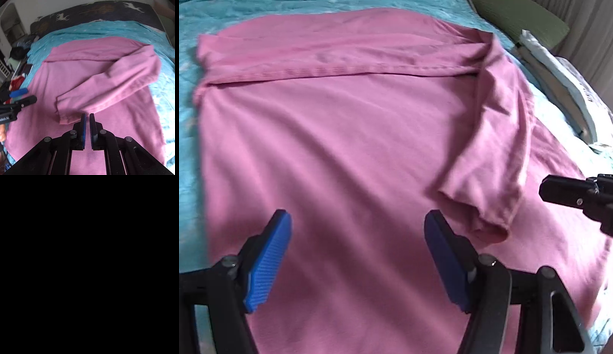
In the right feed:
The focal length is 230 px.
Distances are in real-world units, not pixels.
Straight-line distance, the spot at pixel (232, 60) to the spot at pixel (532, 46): 58.0 centimetres.
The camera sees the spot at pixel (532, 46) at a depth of 41.1 centimetres.
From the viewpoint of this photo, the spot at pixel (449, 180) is 16.9 centimetres away.
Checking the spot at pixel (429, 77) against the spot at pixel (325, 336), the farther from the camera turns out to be the spot at pixel (429, 77).
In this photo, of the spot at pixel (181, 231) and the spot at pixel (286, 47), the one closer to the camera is the spot at pixel (181, 231).
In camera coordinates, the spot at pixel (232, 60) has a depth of 18.4 centimetres.
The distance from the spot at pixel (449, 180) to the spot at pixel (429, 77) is 13.8 centimetres.
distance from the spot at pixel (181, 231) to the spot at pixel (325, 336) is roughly 11.8 centimetres
